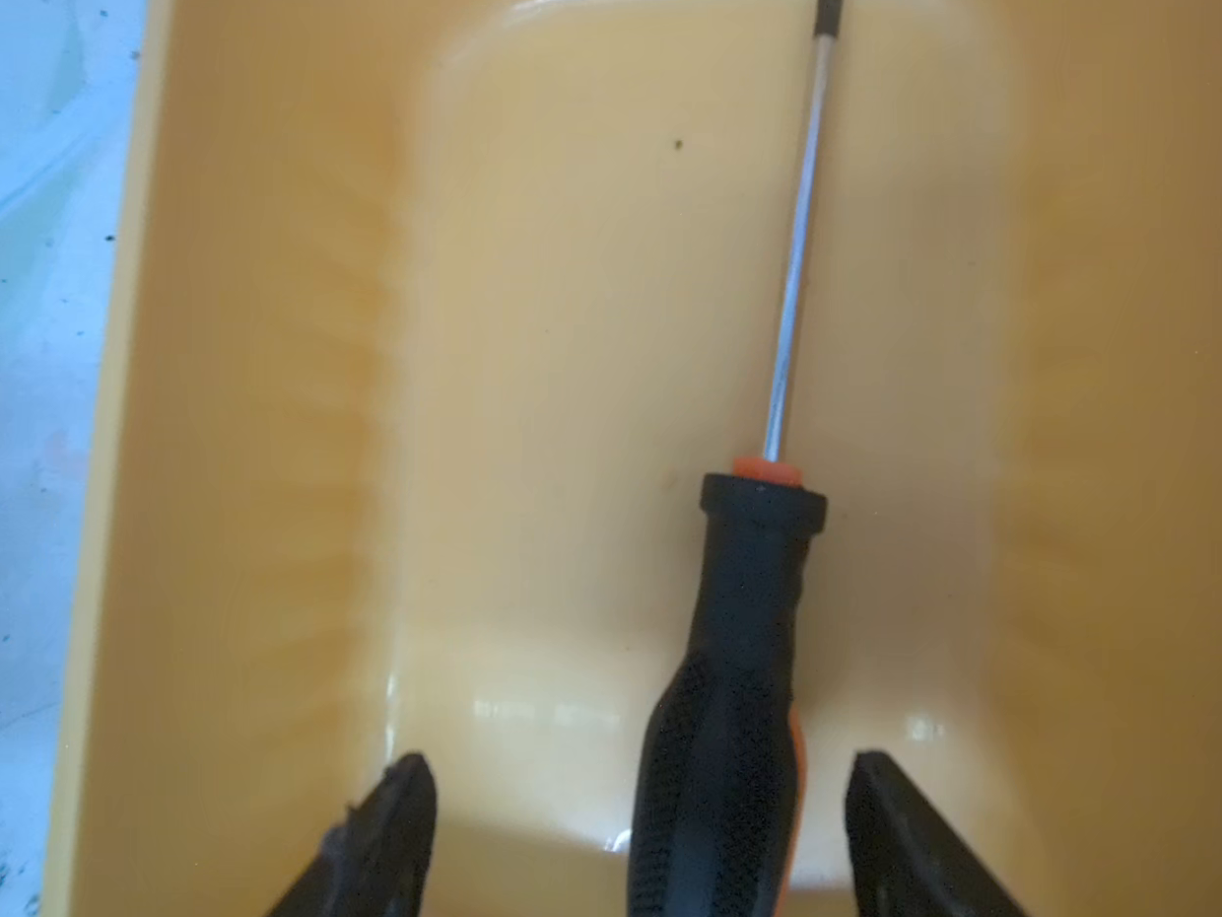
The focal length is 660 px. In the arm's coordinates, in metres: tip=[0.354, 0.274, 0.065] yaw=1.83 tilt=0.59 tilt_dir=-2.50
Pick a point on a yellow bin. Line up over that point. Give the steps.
Yellow bin: at (466, 162)
Where the gripper would land: (669, 719)
Gap right in the image ≈ -0.056 m
Gap up in the image ≈ 0.111 m
Image right, in the arm's axes = (cos(yaw), sin(yaw)) = (cos(1.83), sin(1.83)) = (-0.256, 0.967)
Image up, in the arm's axes = (-sin(yaw), cos(yaw)) = (-0.967, -0.256)
Move = gap right × image right + gap up × image up = -0.056 × (-0.256, 0.967) + 0.111 × (-0.967, -0.256) = (-0.093, -0.083) m
New position = tip + move = (0.354, 0.274) + (-0.093, -0.083) = (0.261, 0.191) m
Length of the move = √((-0.093)² + (-0.083)²) = 0.125 m
Lined up to begin with (within 0.02 m)? 0.125 ≥ 0.02, so no
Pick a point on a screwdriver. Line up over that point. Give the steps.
Screwdriver: at (722, 749)
Where the gripper would land: (669, 719)
Gap right in the image ≈ 0.009 m
Gap up in the image ≈ -0.004 m
Image right, in the arm's axes = (cos(yaw), sin(yaw)) = (cos(1.83), sin(1.83)) = (-0.256, 0.967)
Image up, in the arm's axes = (-sin(yaw), cos(yaw)) = (-0.967, -0.256)
Move = gap right × image right + gap up × image up = 0.009 × (-0.256, 0.967) + (-0.004) × (-0.967, -0.256) = (0.002, 0.010) m
New position = tip + move = (0.354, 0.274) + (0.002, 0.010) = (0.356, 0.284) m
Length of the move = √(0.002² + 0.010²) = 0.010 m
Lined up to begin with (within 0.02 m)? 0.010 < 0.02, so yes
